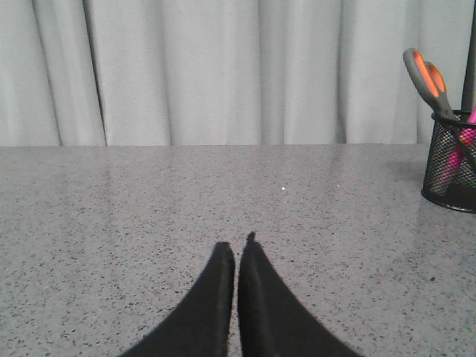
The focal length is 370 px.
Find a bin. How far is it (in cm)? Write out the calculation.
Location: (451, 160)
Edge pixels: (448, 118), (448, 207)
Apparent size = 207 - 118 = 89 px
Actual size: about 9.7 cm
Depth = focal length * actual size / apparent size = 370 * 9.7 / 89 = 40.3 cm
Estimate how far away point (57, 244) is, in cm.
32.5
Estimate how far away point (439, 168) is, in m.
0.409
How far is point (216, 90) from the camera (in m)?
0.604
